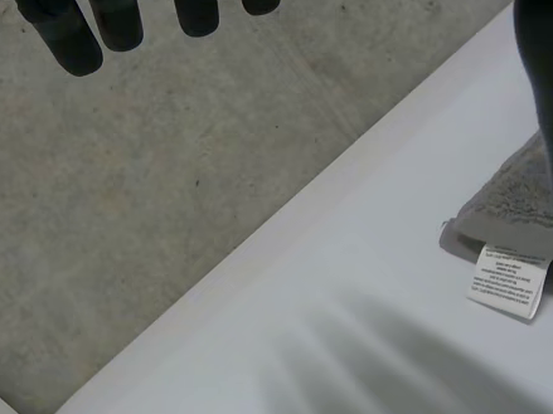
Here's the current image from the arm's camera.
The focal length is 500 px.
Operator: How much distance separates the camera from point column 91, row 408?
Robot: Roughly 55.4 centimeters
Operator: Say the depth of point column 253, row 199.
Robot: Roughly 66.9 centimeters
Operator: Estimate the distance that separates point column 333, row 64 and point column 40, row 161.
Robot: Roughly 39.9 centimeters
